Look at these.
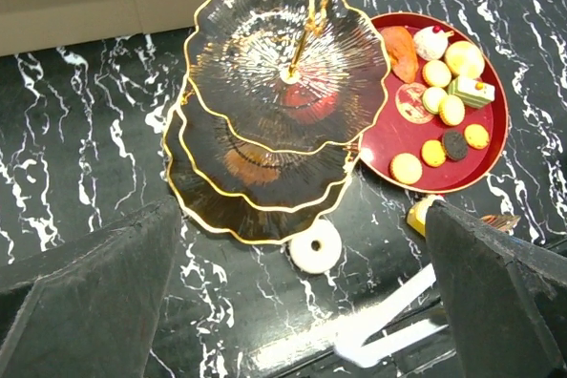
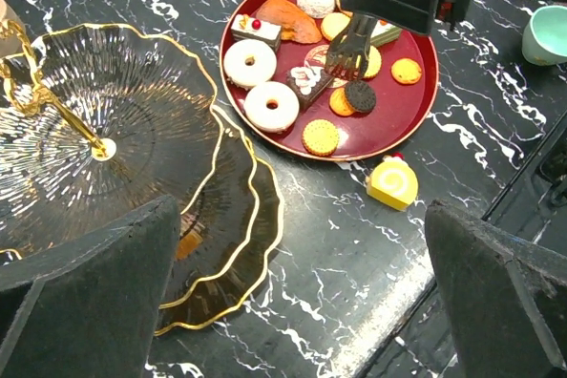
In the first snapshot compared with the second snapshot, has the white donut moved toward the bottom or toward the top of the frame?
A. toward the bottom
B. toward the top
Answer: A. toward the bottom
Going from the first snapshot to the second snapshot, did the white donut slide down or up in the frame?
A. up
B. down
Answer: A. up
